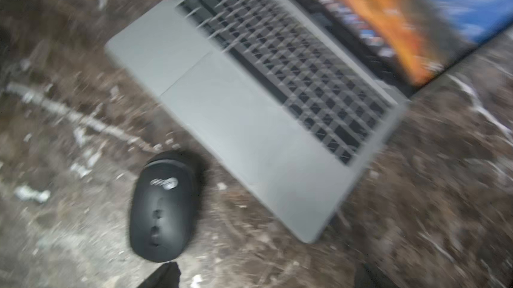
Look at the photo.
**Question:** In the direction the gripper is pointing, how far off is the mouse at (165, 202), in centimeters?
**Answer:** 8.7 cm

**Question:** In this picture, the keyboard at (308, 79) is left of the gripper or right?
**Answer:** right

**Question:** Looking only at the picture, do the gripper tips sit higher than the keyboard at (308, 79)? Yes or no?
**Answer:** no

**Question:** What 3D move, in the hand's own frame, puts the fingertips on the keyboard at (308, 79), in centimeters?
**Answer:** 5.3 cm right, 5.5 cm up and 20.9 cm forward

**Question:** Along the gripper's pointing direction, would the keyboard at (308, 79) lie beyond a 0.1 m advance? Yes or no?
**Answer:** yes

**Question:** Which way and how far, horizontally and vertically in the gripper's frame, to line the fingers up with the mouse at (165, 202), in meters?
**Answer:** 0.095 m left and 0.032 m down

